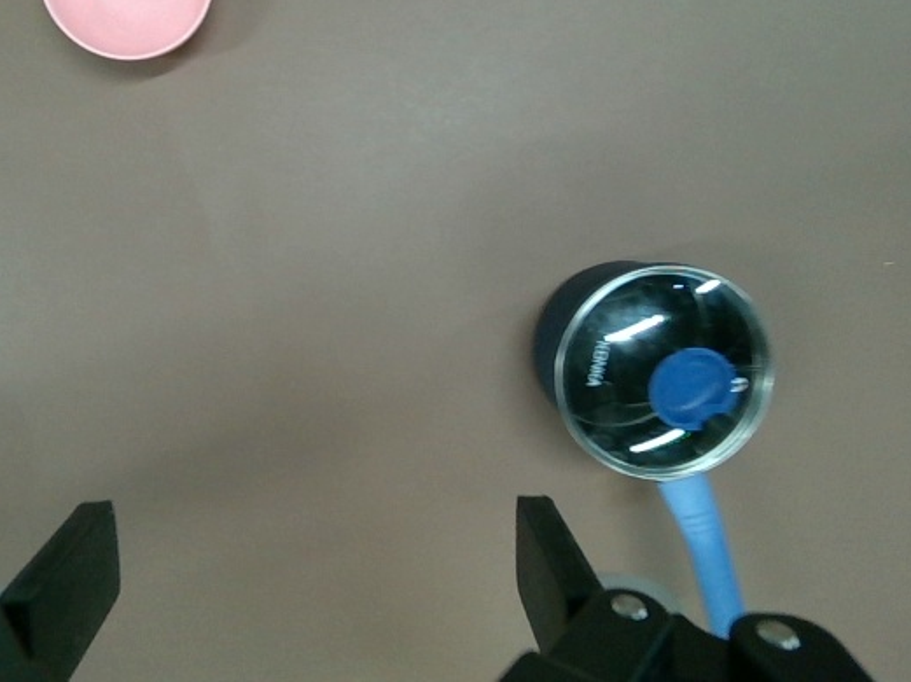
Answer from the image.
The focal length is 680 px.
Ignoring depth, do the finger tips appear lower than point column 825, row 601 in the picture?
no
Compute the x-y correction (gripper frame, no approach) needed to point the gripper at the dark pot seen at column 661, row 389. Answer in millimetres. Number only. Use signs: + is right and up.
228, -66
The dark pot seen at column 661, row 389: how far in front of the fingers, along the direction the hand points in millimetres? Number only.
312
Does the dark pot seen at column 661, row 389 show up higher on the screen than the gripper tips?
yes
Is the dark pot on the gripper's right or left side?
right
